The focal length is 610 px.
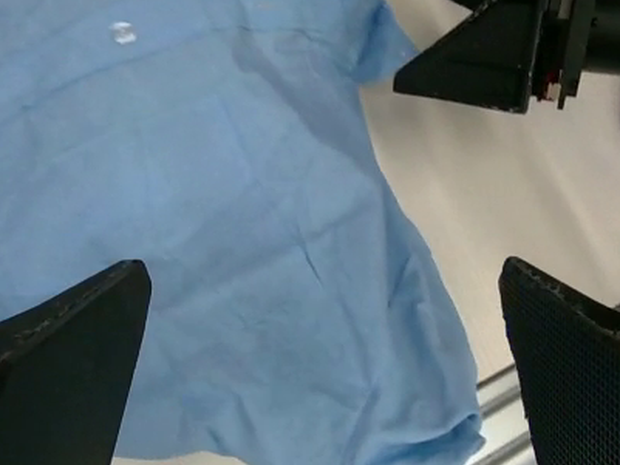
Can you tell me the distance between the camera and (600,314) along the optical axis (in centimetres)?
10.6

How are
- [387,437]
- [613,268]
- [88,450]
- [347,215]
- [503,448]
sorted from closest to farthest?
1. [88,450]
2. [387,437]
3. [347,215]
4. [503,448]
5. [613,268]

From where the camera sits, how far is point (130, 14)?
294 millimetres

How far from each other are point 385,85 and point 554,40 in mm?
160

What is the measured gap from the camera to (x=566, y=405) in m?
0.109

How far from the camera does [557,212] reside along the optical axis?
478 mm

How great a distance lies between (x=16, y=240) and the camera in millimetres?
272

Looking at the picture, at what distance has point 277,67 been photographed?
1.102 ft

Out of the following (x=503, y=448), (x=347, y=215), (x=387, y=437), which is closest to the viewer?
(x=387, y=437)

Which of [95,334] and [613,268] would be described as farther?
[613,268]

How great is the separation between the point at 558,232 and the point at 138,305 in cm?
40.5

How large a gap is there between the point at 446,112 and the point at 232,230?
246 mm

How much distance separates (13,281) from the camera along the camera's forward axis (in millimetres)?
269

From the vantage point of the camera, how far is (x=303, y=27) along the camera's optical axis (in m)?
0.356

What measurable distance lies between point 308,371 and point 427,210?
0.196 metres

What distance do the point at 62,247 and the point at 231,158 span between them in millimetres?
88

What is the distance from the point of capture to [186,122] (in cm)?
29.5

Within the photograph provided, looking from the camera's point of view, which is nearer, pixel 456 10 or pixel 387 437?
pixel 387 437

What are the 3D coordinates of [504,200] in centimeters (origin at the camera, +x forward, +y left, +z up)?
(46.4, -15.0, 2.5)

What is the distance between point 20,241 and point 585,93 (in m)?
0.471

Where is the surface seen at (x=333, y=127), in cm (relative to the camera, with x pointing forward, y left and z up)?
(33.7, -1.3, 5.9)

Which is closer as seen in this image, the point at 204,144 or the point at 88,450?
the point at 88,450

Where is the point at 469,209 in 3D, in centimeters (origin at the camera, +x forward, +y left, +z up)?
(45.0, -11.9, 1.8)
